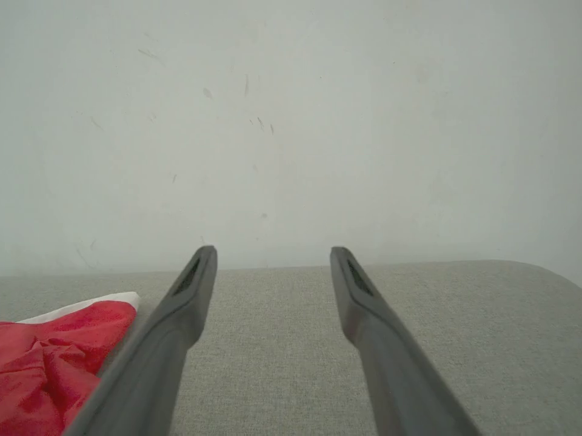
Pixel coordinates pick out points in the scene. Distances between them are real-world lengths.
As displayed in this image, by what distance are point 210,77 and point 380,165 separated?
30.9 cm

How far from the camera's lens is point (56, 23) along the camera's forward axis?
424 mm

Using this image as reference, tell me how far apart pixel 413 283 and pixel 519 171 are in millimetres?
307

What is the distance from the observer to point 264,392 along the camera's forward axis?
0.811 feet

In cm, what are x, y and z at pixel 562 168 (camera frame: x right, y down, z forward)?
(46.1, -8.5, 51.5)

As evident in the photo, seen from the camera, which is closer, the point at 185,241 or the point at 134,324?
the point at 134,324

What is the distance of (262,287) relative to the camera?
1.300 feet

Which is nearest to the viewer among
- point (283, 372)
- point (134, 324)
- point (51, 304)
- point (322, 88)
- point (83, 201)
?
point (283, 372)

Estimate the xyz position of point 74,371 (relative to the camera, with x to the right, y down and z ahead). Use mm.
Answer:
(-167, 119, 218)

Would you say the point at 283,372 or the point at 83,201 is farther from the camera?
the point at 83,201

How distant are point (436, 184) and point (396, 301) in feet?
0.852

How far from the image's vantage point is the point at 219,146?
19.62 inches

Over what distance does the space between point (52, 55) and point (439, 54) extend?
599 millimetres

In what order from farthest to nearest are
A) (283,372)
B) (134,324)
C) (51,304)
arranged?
(51,304)
(134,324)
(283,372)

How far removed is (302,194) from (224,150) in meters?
0.155

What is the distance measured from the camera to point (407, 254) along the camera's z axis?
0.580 m

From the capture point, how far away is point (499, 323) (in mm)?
323

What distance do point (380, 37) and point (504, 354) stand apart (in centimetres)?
42.6

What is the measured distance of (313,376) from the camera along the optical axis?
0.854ft

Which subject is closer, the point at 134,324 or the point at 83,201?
the point at 134,324

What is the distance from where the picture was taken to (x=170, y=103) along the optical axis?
0.471 meters

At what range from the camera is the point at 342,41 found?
1.439 feet

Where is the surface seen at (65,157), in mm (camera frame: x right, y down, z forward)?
(-402, -108, 506)
